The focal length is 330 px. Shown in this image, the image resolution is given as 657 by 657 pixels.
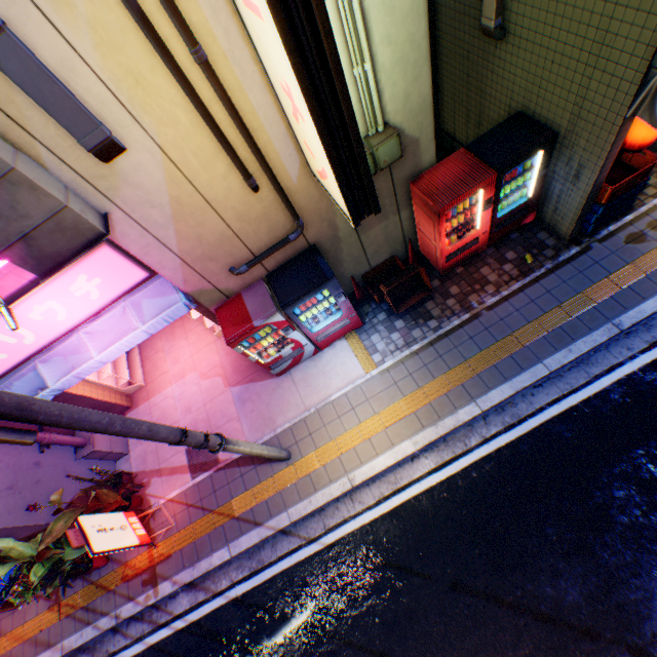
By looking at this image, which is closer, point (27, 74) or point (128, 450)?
point (27, 74)

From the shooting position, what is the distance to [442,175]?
580 centimetres

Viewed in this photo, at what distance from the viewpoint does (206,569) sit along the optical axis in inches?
252

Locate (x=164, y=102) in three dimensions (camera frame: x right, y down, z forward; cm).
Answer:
(-181, -250, 362)

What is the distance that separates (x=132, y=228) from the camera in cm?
452

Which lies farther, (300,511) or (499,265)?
(499,265)

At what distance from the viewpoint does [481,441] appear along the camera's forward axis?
5938mm

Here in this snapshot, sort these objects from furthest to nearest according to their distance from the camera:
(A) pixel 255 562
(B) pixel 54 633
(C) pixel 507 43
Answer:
(B) pixel 54 633 → (A) pixel 255 562 → (C) pixel 507 43

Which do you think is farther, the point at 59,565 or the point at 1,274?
the point at 59,565

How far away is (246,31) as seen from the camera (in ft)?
10.6

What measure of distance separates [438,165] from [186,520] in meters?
8.66

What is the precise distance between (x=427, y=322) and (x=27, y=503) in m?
8.39

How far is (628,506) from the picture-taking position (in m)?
4.96

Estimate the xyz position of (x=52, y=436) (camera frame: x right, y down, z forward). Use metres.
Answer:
(-5.64, 2.22, 6.72)

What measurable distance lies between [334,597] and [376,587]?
30.7 inches

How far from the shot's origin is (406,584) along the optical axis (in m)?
5.46

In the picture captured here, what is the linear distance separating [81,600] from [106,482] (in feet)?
7.97

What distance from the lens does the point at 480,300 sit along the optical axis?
22.4ft

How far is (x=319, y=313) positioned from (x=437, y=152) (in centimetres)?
585

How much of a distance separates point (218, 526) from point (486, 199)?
8.13 metres

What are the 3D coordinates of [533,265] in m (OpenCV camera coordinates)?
(4.21, -1.30, 6.75)

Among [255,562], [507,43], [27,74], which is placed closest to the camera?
[27,74]

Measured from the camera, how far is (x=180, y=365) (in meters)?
8.76
